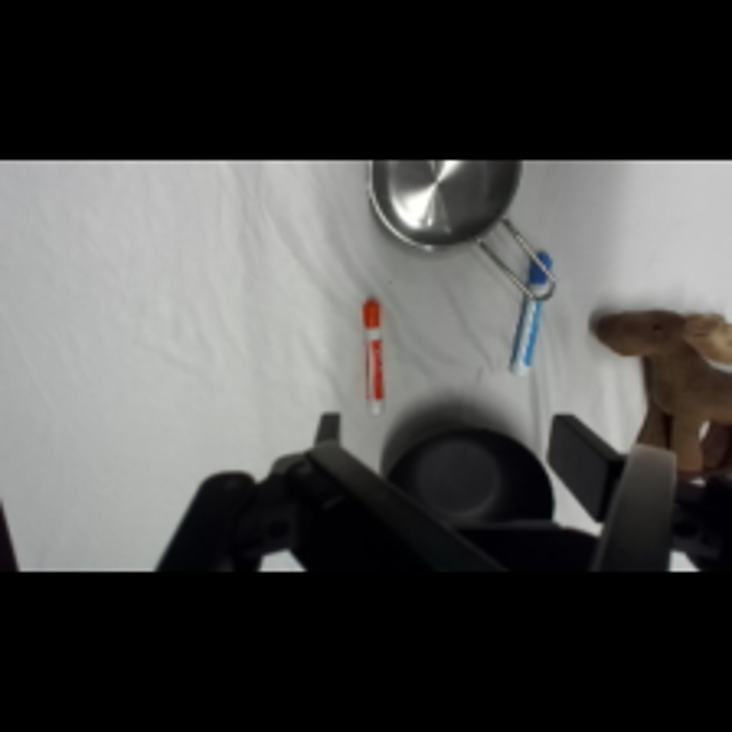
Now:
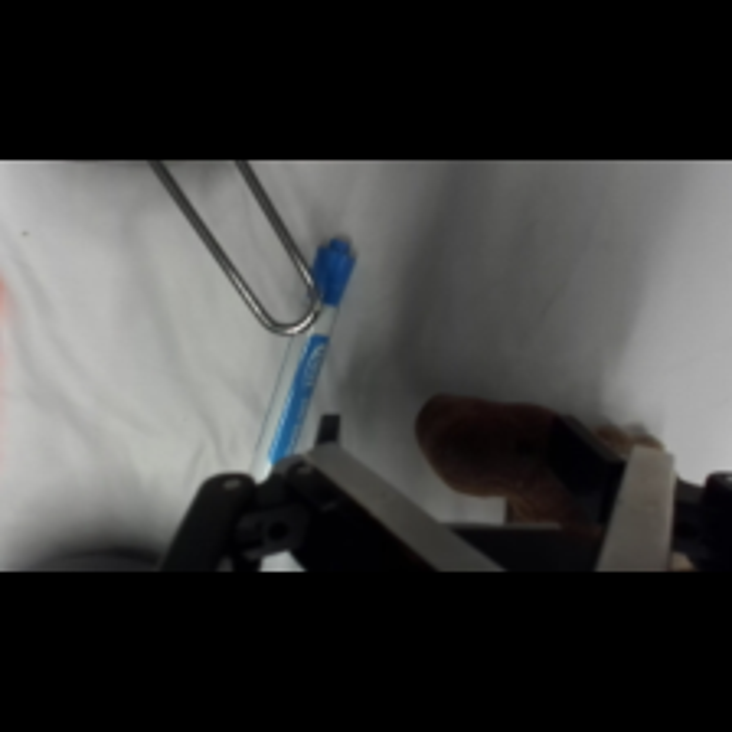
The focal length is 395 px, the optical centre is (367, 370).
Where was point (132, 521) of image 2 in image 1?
[451, 409]
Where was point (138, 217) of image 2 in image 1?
[443, 263]
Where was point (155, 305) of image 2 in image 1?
[453, 302]
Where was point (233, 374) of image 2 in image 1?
[494, 327]
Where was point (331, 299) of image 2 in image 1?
[544, 281]
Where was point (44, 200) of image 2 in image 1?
[399, 266]
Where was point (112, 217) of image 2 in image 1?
[431, 266]
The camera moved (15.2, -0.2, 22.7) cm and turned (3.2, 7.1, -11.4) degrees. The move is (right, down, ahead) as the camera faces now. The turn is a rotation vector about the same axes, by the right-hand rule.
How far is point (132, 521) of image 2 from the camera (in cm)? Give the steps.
Match in image 1: (451, 409)
Lens distortion: small
With the camera's turn undone = (451, 409) rotated by (-3.2, -7.1, 11.4) degrees = (390, 441)
Shift in x = 390 - 132 = 258 px
Pixels from centre = 390 - 367 = 23 px
Depth = (focal length * move right - pixels from centre * move ahead) / shift = (395 * 15.2 - 23 * 22.7) / 258 = (6004 - 522.1) / 258 = 5481.9 / 258 = 21.2 cm
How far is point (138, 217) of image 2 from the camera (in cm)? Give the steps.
Match in image 1: (443, 263)
Lens distortion: small
With the camera's turn undone = (443, 263) rotated by (-3.2, -7.1, 11.4) degrees = (410, 300)
Shift in x = 410 - 138 = 272 px
Pixels from centre = 410 - 367 = 43 px
Depth = (focal length * move right - pixels from centre * move ahead) / shift = (395 * 15.2 - 43 * 22.7) / 272 = (6004 - 976.1) / 272 = 5027.9 / 272 = 18.5 cm
